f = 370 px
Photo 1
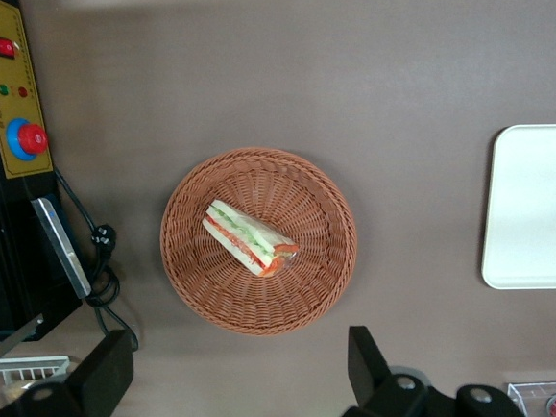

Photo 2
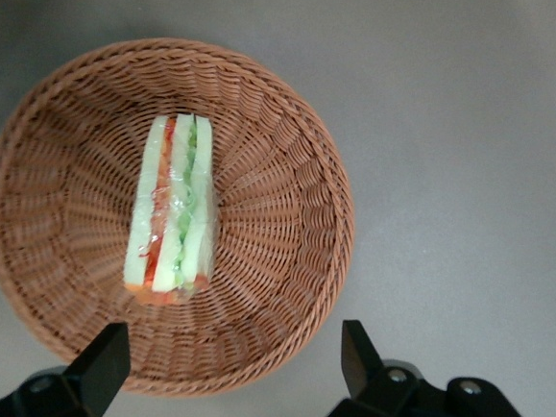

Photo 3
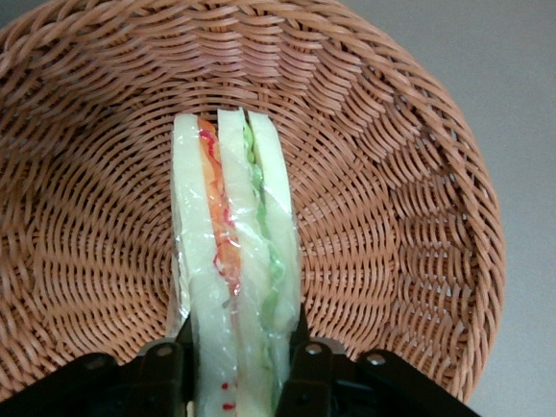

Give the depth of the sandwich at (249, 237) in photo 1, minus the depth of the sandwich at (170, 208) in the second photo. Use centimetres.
25 cm
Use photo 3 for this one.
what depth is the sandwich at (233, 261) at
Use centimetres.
14 cm
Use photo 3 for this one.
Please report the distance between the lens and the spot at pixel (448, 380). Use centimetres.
20 cm
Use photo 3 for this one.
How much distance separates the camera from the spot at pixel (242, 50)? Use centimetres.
18 cm
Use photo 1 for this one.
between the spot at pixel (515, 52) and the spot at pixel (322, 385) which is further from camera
The spot at pixel (322, 385)
